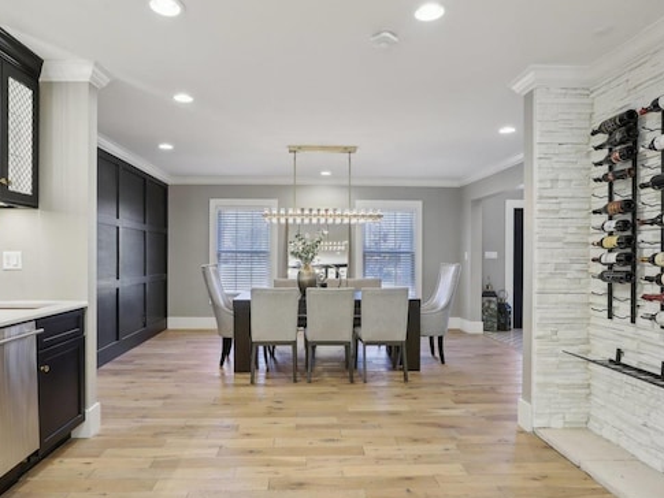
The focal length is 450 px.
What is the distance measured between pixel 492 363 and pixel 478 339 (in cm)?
145

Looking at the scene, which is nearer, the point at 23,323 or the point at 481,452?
the point at 23,323

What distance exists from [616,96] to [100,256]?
4784mm

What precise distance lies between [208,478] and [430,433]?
4.98ft

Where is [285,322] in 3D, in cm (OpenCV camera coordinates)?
(-45, 71, 435)

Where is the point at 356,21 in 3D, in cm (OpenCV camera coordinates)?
(13, -119, 241)

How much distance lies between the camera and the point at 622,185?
288 centimetres

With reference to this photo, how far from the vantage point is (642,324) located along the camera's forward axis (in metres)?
2.69

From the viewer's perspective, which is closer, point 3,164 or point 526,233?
point 3,164

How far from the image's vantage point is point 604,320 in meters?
3.00

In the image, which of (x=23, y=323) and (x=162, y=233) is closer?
(x=23, y=323)

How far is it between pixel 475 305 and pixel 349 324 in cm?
348

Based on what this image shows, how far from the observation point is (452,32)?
2.54 m

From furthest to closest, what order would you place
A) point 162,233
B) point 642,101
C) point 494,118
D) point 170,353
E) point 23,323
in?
point 162,233 > point 170,353 > point 494,118 > point 642,101 > point 23,323

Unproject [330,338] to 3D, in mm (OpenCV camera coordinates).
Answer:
(-18, 884, 4429)

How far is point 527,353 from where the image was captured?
322 cm

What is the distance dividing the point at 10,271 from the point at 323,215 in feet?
10.8

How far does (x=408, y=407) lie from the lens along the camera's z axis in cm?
366

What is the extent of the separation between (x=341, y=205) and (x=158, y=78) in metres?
4.54

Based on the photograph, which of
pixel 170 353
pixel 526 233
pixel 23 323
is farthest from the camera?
pixel 170 353

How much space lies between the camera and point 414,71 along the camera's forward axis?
120 inches

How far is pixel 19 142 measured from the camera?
2735 millimetres

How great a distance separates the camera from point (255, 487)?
2359 mm
